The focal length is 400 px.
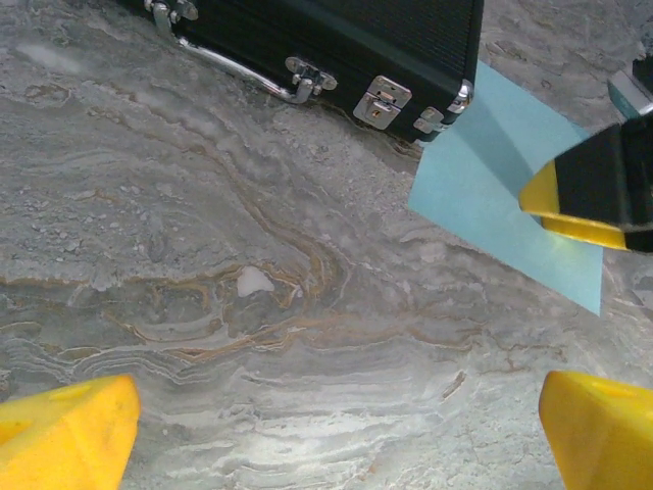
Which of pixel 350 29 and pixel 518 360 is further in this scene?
pixel 518 360

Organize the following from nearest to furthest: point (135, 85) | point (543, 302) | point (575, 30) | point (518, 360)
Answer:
point (135, 85) → point (518, 360) → point (543, 302) → point (575, 30)

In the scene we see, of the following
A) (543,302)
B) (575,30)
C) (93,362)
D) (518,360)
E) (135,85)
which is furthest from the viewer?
(575,30)

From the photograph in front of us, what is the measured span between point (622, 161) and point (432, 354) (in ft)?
0.526

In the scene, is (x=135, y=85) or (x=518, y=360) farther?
(x=518, y=360)

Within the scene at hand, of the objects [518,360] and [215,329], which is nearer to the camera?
[215,329]

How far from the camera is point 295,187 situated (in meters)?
0.269

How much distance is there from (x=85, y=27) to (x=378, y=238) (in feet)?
0.764

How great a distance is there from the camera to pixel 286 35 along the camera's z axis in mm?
244

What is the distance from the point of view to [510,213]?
33.5cm

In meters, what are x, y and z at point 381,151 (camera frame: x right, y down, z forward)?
(0.038, -0.072, 0.306)

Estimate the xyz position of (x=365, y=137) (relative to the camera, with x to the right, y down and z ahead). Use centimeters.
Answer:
(2.6, -8.2, 30.5)

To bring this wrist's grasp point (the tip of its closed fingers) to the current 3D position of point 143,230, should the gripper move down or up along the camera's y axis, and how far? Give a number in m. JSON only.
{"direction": "up", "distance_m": 0.044}

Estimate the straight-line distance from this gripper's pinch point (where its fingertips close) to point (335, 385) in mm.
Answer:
151

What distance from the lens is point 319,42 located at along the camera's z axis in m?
0.243

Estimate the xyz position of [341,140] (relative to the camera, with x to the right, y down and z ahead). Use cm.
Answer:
(0.7, -7.8, 29.6)

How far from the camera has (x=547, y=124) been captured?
39.6 cm

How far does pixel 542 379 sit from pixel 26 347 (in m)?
0.322

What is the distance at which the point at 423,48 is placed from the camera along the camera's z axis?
256mm

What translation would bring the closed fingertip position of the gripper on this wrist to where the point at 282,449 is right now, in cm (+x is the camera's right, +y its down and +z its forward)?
(-2.8, 7.5, 12.2)

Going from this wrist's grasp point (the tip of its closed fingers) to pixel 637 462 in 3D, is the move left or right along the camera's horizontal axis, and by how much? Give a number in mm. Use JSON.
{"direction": "right", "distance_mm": 49}

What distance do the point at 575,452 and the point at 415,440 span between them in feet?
0.587

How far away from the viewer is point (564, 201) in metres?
0.241

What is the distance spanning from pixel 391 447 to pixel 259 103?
240 mm

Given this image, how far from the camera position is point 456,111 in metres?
0.264

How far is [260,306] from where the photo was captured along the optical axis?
23.5 centimetres

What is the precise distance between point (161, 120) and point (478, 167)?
0.813 feet
